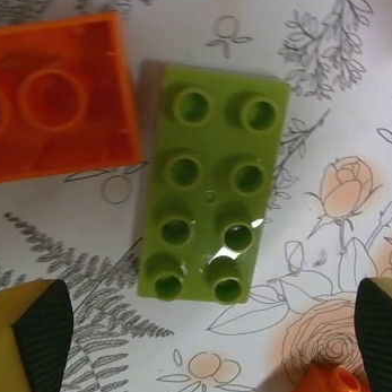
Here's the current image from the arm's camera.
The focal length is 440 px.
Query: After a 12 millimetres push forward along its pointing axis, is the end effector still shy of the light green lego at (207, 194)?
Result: yes
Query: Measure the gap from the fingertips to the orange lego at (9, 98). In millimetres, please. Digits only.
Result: 60
